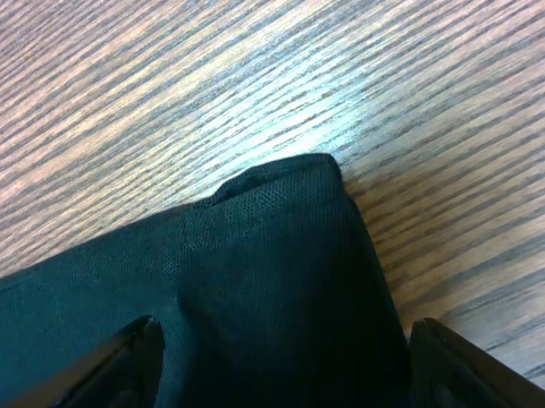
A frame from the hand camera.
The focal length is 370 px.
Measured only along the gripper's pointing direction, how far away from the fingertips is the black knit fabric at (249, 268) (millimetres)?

21 mm.

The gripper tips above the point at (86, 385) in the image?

Yes.

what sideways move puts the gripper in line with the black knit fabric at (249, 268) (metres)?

Left 0.011 m.

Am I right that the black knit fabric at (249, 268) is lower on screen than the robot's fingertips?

No.

